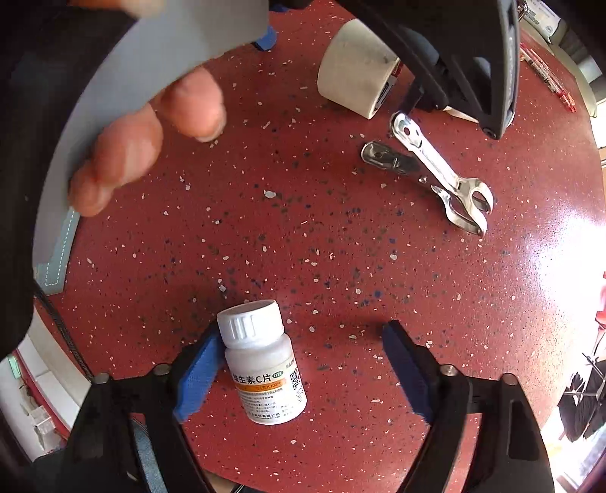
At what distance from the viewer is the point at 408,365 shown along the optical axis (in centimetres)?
8.9

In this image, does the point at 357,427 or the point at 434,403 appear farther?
the point at 357,427

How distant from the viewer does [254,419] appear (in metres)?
0.10

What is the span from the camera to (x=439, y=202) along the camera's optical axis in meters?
0.13

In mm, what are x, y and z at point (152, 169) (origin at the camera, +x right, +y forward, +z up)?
(-109, 132, 64)

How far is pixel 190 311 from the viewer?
0.13 m

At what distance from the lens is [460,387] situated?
0.204 ft

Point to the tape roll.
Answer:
(356, 72)

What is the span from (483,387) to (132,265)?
8.41 inches

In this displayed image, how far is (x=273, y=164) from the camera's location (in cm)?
12.9

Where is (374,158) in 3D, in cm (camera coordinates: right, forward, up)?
(4.1, 12.6, 6.0)

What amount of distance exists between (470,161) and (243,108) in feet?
0.53

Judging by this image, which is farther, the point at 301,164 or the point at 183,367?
the point at 301,164

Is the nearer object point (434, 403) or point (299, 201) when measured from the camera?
point (434, 403)

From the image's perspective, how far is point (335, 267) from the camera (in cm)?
13.0

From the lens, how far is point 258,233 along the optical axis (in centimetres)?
13.1

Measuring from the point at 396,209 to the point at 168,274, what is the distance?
14.8 centimetres

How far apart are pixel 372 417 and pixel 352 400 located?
0.02m
